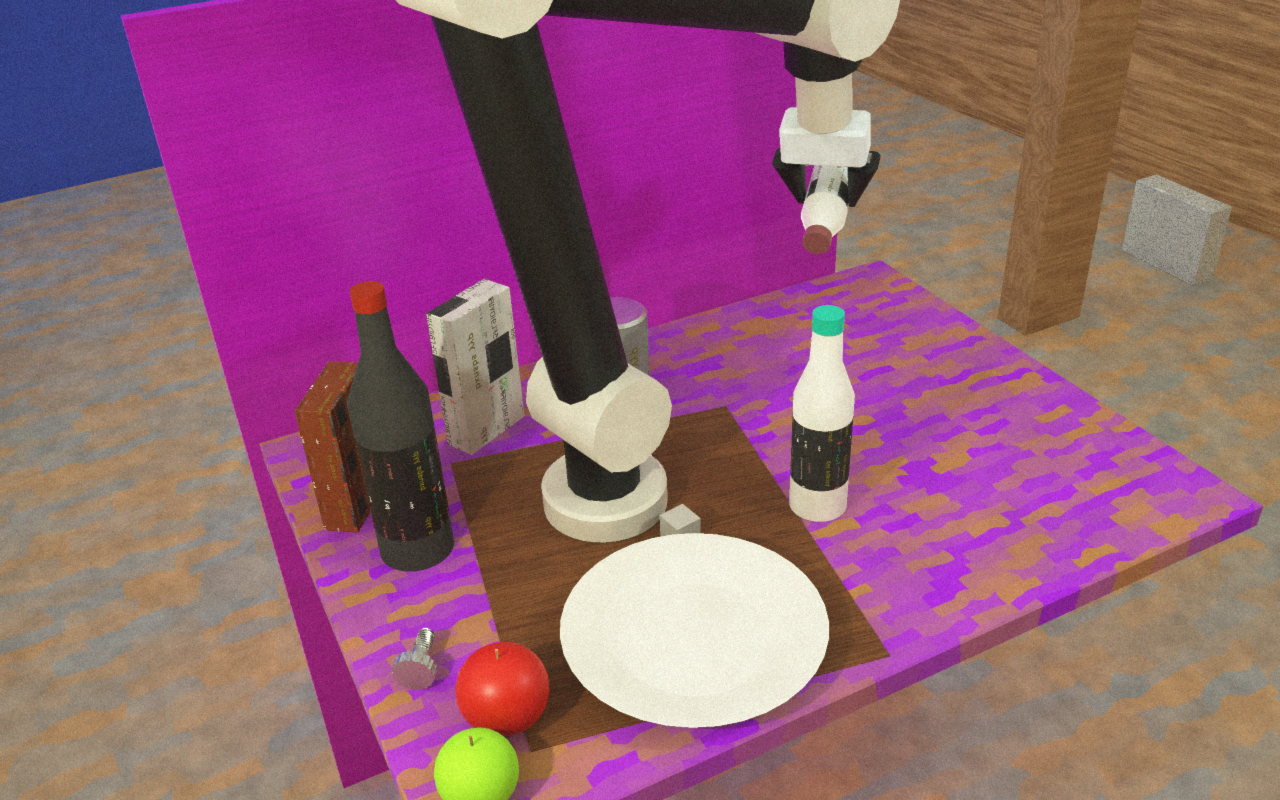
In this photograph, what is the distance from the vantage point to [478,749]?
90.0cm

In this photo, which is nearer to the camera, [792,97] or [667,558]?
[667,558]

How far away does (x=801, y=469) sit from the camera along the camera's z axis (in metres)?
1.174

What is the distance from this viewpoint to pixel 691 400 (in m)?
1.396

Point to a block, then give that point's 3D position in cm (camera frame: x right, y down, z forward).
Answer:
(679, 521), at (4.0, 12.2, 116.4)

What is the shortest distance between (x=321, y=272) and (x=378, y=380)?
42.3 centimetres

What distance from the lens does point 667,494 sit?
124.7cm

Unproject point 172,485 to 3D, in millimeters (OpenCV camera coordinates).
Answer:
(-1034, 189, 2565)

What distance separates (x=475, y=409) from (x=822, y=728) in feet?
3.161

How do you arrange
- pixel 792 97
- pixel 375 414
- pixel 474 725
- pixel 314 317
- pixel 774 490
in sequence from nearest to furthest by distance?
1. pixel 474 725
2. pixel 375 414
3. pixel 774 490
4. pixel 314 317
5. pixel 792 97

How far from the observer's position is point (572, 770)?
37.57 inches

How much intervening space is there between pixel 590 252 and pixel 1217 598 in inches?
65.17

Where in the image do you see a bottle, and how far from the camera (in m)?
(822, 424), 1.131 m

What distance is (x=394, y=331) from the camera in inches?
59.38

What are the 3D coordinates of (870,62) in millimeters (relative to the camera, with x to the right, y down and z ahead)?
(910, -1333, 4579)

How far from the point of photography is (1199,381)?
2736mm

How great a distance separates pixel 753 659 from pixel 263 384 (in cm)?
75.5

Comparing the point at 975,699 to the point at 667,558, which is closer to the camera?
the point at 667,558

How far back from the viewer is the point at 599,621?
1079mm
